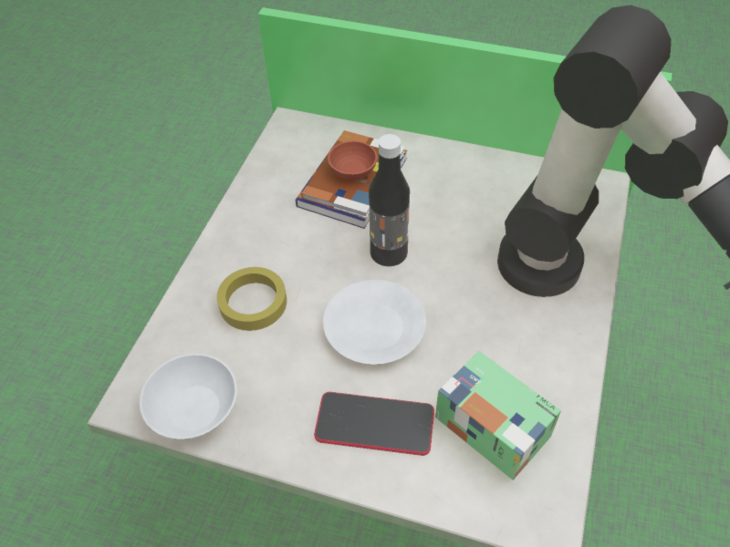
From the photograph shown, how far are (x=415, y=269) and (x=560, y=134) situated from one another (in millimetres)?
333

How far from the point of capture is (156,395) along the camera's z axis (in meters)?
1.003

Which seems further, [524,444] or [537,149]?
[537,149]

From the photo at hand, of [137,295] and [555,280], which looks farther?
[137,295]

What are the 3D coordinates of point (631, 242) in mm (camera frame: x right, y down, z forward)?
(709, -81, 1969)

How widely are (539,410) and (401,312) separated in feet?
0.875

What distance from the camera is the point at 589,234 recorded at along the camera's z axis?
119.5 centimetres

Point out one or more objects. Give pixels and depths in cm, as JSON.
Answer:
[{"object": "bowl", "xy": [352, 159], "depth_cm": 126.3}, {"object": "plate", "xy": [374, 322], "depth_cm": 109.1}]

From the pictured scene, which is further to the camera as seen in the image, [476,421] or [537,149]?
[537,149]

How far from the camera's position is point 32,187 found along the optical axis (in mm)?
2150

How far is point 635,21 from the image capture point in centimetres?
82.5

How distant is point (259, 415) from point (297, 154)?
520 millimetres

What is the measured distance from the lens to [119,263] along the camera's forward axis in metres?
1.961

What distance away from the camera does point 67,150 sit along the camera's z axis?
2.245 m

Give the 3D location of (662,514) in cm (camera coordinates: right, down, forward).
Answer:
(60.7, 49.3, 151.3)

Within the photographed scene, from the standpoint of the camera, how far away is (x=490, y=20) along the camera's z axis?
2631 millimetres

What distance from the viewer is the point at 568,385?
1.023 m

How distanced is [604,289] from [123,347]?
1172 millimetres
